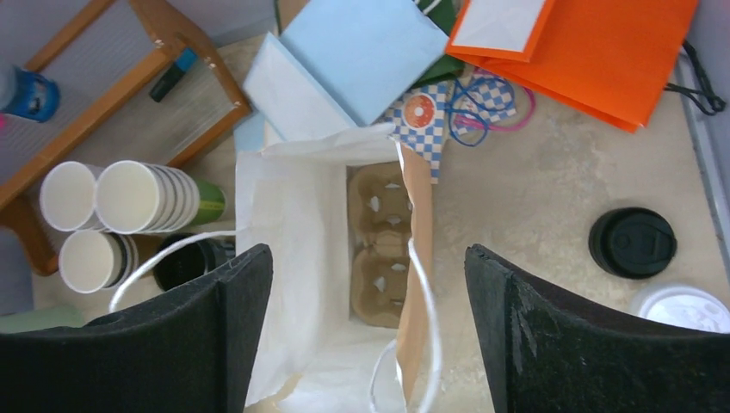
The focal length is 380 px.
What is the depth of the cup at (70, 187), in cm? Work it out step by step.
Actual span ≈ 8.7 cm
Edge pixels: (70, 162), (72, 229)
Apparent span = √((72 - 70)² + (229 - 162)²) = 67 px
Depth = focal length × actual span / apparent span = 380 × 8.7 / 67 = 49.3 cm
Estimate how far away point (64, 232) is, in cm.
68.8
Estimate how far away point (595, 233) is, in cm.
46.7
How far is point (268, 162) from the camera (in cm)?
31.6
